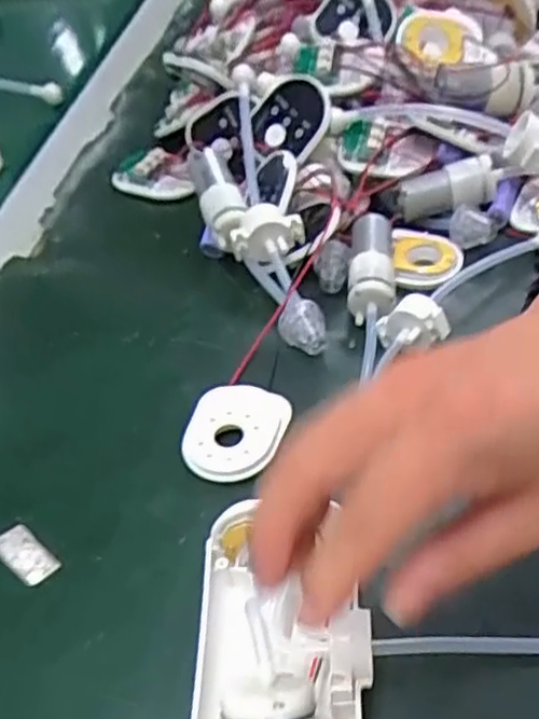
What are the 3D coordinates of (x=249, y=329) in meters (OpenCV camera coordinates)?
(-0.009, -0.012, 0.419)

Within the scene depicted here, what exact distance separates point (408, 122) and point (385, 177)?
3.3 centimetres

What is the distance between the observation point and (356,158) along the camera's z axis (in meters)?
0.481

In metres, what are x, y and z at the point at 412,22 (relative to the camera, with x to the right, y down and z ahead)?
(0.103, -0.216, 0.535)

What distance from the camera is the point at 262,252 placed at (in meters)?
0.439

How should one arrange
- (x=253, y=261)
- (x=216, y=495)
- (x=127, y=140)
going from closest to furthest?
(x=216, y=495)
(x=253, y=261)
(x=127, y=140)

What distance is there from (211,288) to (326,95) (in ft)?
0.470

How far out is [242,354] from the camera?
404 millimetres

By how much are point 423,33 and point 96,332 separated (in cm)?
30.2

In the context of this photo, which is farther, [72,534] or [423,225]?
[423,225]

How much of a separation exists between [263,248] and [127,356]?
10.0 centimetres

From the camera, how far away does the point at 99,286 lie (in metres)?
0.462

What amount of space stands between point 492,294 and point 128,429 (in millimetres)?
226

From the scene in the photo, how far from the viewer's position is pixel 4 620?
307 mm

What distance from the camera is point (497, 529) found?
0.613 ft

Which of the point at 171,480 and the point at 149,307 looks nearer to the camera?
the point at 171,480

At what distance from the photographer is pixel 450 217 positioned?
46.8 cm

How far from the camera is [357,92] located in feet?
1.629

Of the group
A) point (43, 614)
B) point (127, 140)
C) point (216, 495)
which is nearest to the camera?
point (43, 614)

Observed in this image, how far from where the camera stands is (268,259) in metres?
0.439

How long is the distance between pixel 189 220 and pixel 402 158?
0.146m

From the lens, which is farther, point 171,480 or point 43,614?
point 171,480

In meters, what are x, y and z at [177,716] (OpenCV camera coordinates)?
(-0.039, 0.144, 0.262)
